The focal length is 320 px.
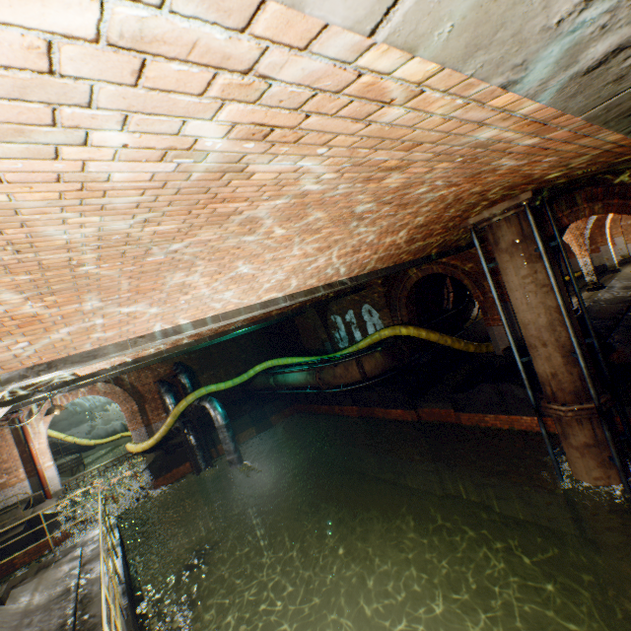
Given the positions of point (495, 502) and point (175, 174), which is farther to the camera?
point (495, 502)

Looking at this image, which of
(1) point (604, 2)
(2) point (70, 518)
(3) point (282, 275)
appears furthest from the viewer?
(2) point (70, 518)

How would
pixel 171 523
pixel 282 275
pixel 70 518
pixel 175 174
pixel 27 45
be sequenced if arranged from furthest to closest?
1. pixel 171 523
2. pixel 70 518
3. pixel 282 275
4. pixel 175 174
5. pixel 27 45

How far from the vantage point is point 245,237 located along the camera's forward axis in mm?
2816

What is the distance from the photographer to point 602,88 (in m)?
1.05

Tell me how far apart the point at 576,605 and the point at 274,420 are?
1383 cm

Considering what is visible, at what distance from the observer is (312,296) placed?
19.9ft

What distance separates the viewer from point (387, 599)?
10039 millimetres

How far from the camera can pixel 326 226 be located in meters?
3.39

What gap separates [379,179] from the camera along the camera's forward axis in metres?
2.30

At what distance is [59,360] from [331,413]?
46.8ft

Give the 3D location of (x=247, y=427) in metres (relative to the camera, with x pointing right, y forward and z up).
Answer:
(-3.72, 17.38, -6.16)

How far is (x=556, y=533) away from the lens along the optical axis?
29.6 feet

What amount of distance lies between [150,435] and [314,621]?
453 inches

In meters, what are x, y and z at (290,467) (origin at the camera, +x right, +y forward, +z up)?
(-1.46, 18.34, -8.86)

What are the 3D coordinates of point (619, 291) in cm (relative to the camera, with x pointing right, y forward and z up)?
(1536, 1594, 122)

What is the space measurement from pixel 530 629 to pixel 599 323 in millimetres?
10403

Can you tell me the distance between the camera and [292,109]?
1.00m

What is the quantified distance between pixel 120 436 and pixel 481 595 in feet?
76.6

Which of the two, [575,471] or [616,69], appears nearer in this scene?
[616,69]

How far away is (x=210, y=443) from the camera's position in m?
16.1

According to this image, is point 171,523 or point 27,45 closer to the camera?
point 27,45

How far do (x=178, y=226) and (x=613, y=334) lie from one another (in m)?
14.7
